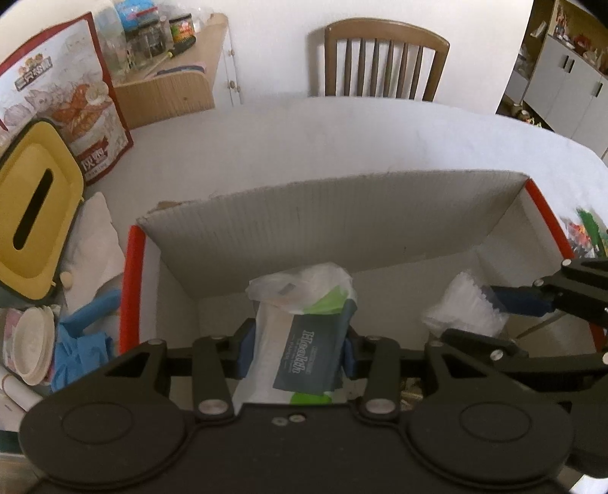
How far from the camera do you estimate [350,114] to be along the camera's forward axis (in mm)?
360

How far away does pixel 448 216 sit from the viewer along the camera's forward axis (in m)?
0.190

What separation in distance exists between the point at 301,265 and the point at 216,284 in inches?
2.61

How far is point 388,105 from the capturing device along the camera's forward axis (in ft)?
1.235

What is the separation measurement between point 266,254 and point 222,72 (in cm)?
54.5

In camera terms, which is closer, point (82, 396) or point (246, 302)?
point (82, 396)

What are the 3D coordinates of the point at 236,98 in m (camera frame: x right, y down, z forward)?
(-0.200, -0.514, 0.786)

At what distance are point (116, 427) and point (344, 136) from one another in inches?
14.21

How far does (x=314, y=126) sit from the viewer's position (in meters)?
0.345

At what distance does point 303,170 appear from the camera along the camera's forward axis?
30.3 centimetres

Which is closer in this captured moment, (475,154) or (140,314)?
(140,314)

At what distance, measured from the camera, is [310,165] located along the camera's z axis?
0.307 meters

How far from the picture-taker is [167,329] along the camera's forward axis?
5.80 inches

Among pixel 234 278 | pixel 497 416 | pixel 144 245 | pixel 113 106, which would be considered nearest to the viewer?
pixel 497 416

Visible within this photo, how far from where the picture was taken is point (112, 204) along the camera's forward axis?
288 millimetres

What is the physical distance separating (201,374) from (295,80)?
1.100 m

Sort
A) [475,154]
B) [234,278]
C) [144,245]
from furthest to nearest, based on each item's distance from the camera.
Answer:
1. [475,154]
2. [234,278]
3. [144,245]

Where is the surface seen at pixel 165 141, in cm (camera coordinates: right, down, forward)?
(-18.6, -16.5, 34.1)

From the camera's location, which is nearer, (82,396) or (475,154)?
(82,396)

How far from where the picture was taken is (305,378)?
11.9 cm

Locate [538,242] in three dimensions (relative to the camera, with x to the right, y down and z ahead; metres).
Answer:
(0.181, -0.013, 0.157)

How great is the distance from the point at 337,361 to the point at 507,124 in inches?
21.59

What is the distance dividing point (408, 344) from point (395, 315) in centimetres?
2.7
